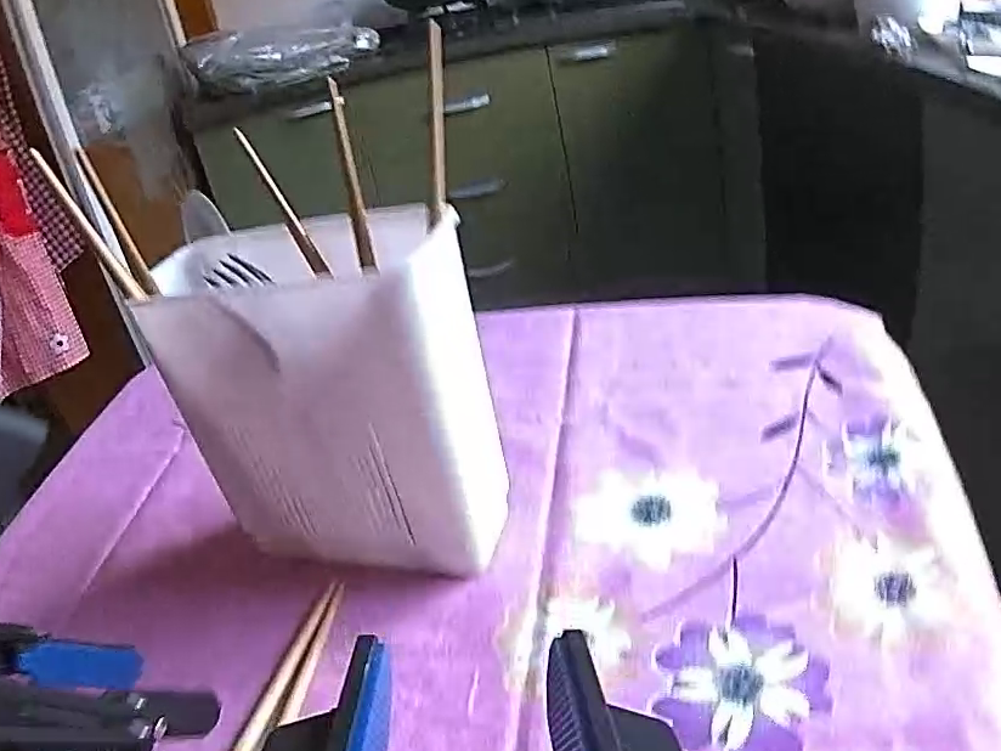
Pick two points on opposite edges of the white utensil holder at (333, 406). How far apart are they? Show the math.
True size ≈ 15.7 cm
Edge pixels: (288, 234), (353, 562)
Apparent size = √((353 - 288)² + (562 - 234)²) = 334 px
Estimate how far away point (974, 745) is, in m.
0.218
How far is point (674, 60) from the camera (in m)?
1.529
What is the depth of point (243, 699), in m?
0.317
